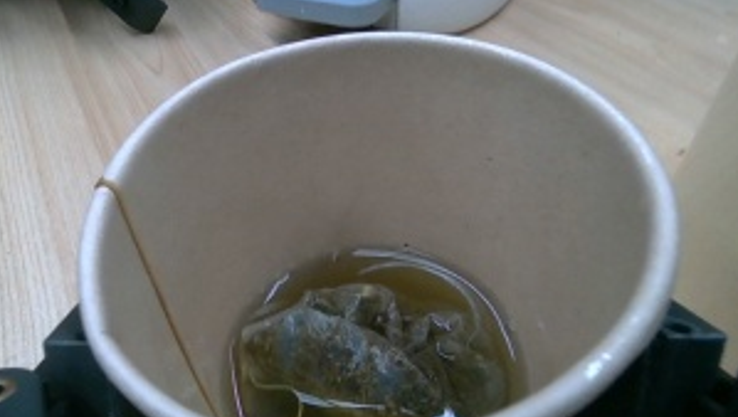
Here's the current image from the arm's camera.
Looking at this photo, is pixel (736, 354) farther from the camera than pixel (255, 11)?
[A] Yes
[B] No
B
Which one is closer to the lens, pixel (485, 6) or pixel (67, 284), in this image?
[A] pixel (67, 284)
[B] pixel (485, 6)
A
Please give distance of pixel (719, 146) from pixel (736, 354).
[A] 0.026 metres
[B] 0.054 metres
B
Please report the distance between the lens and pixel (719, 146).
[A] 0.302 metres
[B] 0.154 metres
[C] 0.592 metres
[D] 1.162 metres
B
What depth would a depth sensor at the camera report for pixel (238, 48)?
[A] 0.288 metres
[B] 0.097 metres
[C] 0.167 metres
A
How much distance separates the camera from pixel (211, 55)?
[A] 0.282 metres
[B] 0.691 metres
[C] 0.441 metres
A
